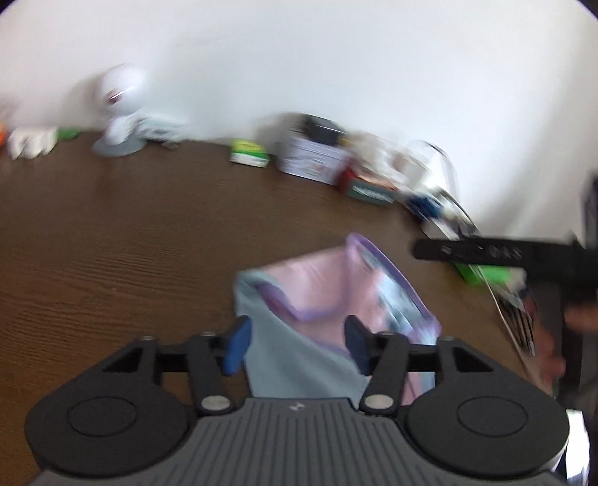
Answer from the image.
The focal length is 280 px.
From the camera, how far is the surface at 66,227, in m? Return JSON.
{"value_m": 0.212}

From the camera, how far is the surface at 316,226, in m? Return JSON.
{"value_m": 0.360}

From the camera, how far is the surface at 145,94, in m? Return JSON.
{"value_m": 0.316}

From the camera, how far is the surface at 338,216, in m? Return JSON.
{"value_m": 0.401}

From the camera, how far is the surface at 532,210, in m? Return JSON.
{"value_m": 0.746}

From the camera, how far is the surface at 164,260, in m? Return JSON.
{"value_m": 0.235}

